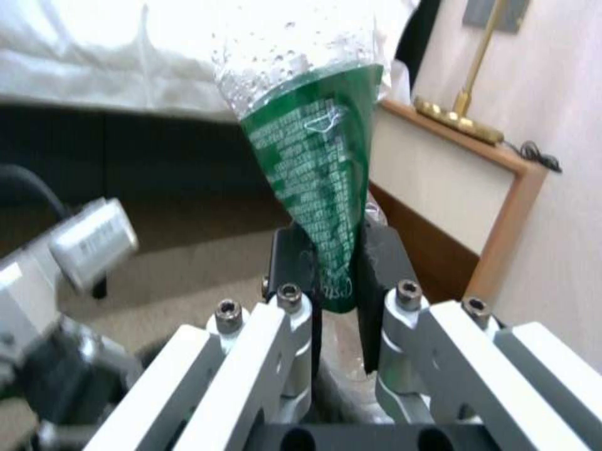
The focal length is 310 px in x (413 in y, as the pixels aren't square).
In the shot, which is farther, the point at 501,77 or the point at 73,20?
the point at 501,77

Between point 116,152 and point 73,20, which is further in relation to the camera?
point 116,152

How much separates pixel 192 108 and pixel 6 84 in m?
0.24

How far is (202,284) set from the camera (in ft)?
2.53

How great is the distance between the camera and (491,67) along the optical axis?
0.97 metres

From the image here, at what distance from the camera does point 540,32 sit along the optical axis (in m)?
0.89

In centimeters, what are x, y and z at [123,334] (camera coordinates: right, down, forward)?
(-34.9, 16.0, 59.6)

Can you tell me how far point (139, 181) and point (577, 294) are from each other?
1.13m

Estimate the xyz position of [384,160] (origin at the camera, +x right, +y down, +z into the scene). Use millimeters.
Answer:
(217, -130, 797)

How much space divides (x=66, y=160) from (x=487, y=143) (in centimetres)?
85.8

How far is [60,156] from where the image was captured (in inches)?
19.97

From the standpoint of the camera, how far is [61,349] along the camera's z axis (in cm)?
15.7

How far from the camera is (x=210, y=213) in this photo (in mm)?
1022

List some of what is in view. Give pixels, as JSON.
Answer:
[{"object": "green plastic bottle", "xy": [314, 188]}]

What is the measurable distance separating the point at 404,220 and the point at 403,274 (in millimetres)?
1031

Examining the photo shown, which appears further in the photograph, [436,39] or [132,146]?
[436,39]

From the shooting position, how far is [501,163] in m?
0.61

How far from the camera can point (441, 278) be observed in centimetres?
100.9
